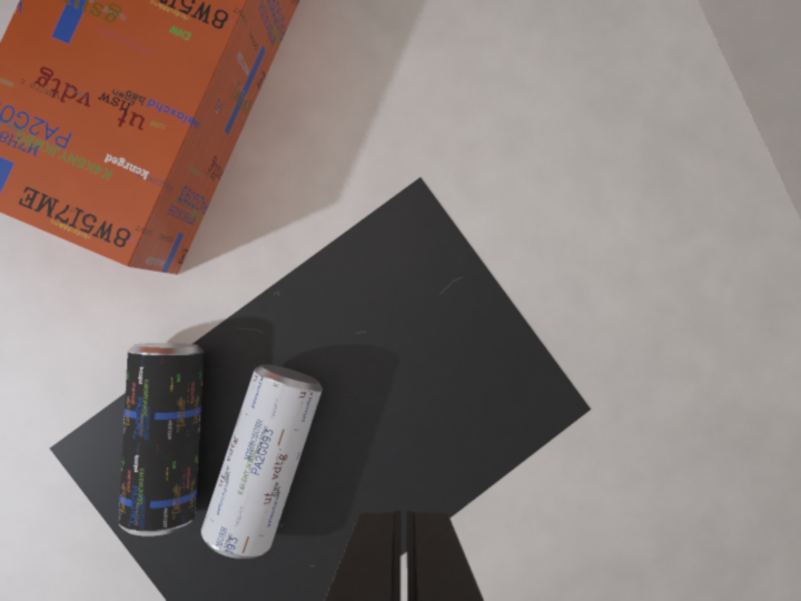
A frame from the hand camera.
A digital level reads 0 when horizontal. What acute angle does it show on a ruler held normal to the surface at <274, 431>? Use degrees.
Roughly 81°.
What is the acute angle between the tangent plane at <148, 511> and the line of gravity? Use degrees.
Roughly 85°.
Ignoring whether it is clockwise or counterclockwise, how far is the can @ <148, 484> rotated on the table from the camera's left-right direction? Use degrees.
Roughly 87°.
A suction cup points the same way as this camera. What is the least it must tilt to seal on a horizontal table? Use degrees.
Roughly 3°.
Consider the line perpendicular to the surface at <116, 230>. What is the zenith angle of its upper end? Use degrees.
Roughly 0°.
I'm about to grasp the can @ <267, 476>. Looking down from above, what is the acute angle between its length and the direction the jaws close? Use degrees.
Roughly 72°.
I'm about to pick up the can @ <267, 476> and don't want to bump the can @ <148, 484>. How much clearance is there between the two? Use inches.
Roughly 0.3 in.
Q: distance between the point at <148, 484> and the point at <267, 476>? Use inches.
Roughly 3.3 in.
